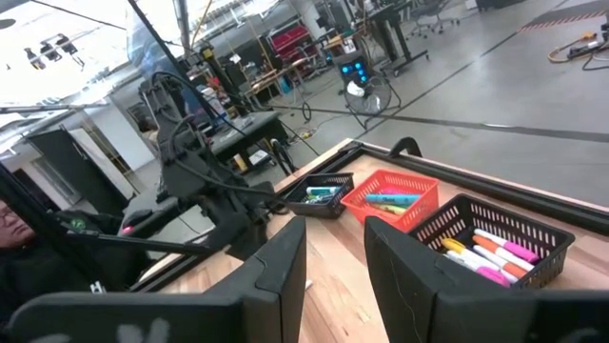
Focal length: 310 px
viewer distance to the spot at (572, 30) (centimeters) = 300.2
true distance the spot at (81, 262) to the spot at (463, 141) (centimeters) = 237.8
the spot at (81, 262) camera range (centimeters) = 68.2
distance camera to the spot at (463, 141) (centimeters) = 230.0
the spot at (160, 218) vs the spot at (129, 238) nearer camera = spot at (129, 238)
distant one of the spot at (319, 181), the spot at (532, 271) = spot at (319, 181)
